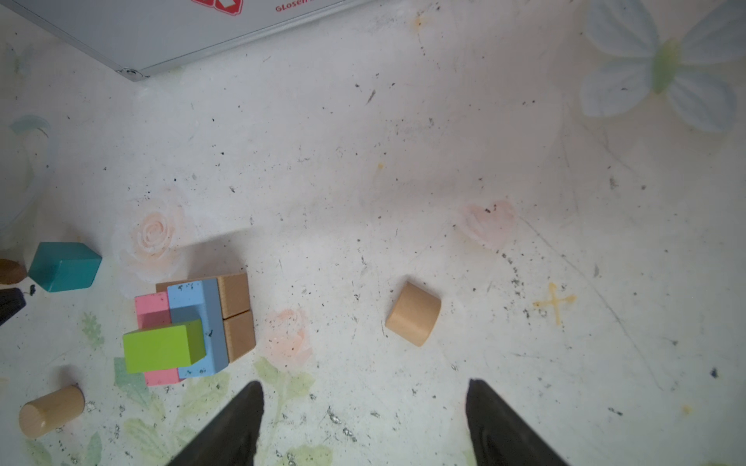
If the green block @ (x=167, y=346) gets towed away from the middle of the image, which side goes first, right or left?
Left

If someone viewed this photo upside down, would the teal cube @ (x=66, y=264) look lower than the green block @ (x=167, y=346) to them?
Yes

Sliding the green block @ (x=167, y=346) straight sideways out of the frame, which way is the shorter trip, right or left?
Left

